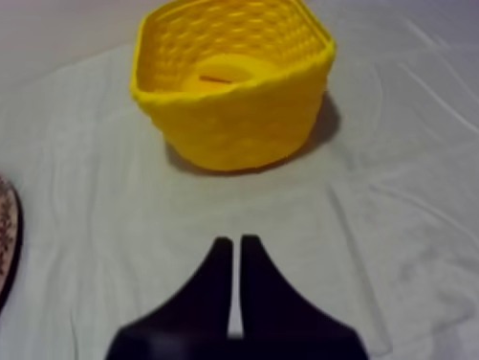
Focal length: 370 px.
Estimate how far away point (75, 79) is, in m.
0.529
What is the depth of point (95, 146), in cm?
41.5
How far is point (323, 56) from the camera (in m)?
0.283
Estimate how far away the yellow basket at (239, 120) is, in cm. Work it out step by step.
Real size ≈ 16.3 cm
Edges: (131, 86), (325, 86)
Size in pixels = 325 − 131 = 194 px
Distance = focal length × real size ÷ size in pixels = 370 × 16.3 ÷ 194 = 31.1 cm
